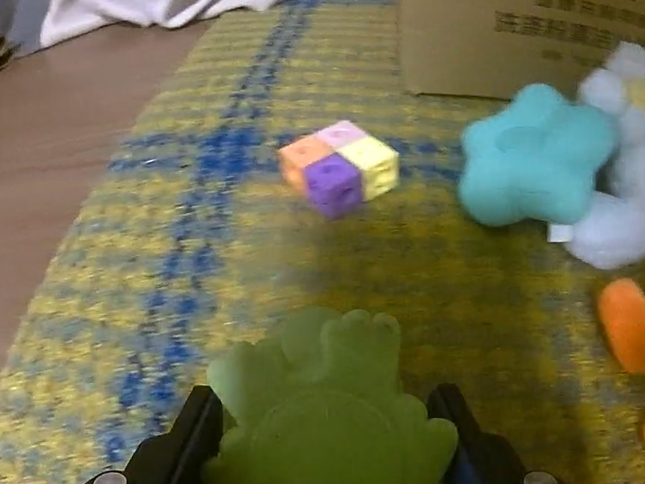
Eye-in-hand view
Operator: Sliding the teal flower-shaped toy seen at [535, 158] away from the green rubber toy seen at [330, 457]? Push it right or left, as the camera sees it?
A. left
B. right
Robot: B
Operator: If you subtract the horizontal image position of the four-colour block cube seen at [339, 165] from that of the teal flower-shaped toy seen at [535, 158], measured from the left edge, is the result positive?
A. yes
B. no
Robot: A
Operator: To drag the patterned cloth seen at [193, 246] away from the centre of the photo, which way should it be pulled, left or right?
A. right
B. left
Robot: B
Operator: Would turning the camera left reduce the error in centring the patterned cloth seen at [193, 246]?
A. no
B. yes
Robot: B
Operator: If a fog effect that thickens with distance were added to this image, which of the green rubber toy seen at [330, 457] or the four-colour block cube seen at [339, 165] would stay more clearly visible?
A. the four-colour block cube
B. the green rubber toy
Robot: B
